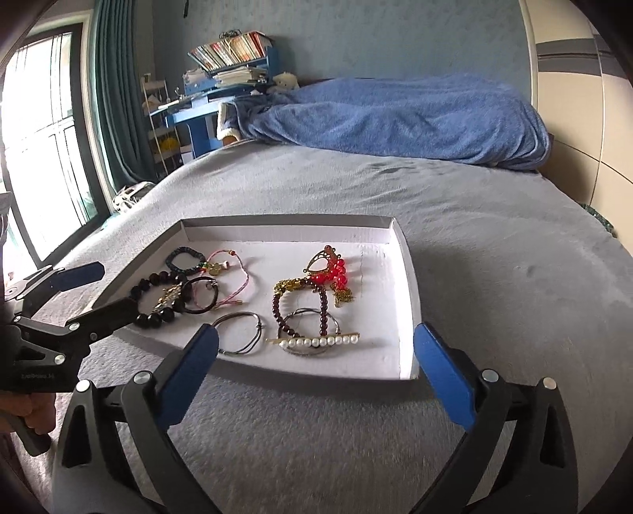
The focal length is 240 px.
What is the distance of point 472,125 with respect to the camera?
0.62 m

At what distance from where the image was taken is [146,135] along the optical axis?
1512 millimetres

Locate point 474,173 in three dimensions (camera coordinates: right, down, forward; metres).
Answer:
(0.473, -0.251, 0.567)

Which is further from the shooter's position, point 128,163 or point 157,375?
point 128,163

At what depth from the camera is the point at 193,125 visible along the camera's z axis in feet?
5.05

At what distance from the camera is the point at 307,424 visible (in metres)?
0.13

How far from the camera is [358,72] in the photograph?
1.26 m

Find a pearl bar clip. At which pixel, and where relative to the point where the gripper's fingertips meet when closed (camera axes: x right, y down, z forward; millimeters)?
(316,341), offset (1, 23, 40)

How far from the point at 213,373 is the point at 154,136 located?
2.26 m

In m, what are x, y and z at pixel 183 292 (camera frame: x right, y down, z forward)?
(-0.132, 0.034, 0.221)

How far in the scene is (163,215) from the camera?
1.405 ft

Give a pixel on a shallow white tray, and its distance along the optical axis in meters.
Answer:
[408, 285], 0.179 meters

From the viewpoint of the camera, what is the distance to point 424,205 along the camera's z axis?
381 mm

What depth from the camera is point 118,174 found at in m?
1.36

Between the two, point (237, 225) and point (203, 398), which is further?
point (237, 225)

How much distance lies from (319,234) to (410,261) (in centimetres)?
12.2

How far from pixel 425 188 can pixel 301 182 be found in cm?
26.2

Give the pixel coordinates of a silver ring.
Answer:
[239, 332]

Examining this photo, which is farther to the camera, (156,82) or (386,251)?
(156,82)

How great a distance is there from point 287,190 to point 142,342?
38.5 centimetres
